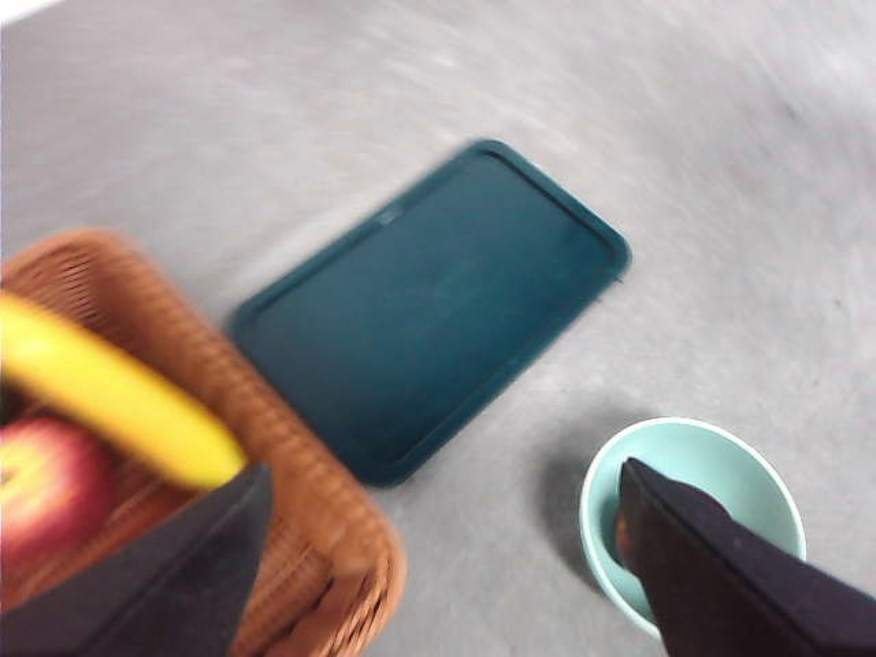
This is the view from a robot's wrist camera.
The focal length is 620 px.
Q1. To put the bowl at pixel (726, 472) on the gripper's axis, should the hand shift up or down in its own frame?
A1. Down.

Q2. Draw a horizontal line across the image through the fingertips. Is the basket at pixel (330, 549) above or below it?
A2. Below.

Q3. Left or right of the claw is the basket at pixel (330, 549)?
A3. Left.

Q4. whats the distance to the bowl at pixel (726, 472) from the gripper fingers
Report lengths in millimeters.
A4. About 300 millimeters.

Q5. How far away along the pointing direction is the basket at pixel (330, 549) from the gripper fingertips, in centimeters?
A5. About 17.0 centimeters.

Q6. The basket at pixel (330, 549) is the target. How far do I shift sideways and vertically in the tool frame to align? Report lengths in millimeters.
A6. 65 millimeters left, 160 millimeters down.

